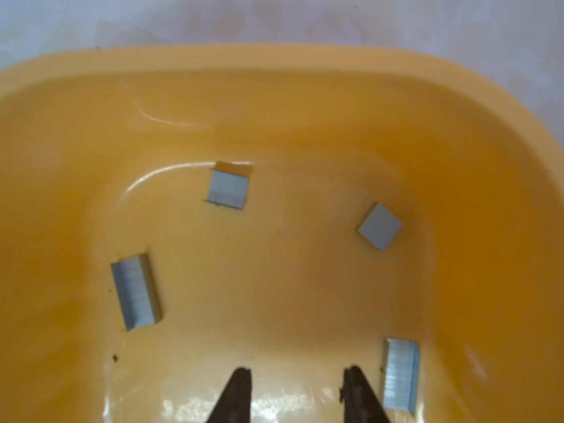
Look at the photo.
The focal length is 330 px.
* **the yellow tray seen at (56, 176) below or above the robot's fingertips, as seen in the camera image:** above
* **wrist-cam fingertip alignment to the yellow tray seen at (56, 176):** left by 0.077 m, then up by 0.044 m
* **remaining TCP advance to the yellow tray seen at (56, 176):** 0.040 m
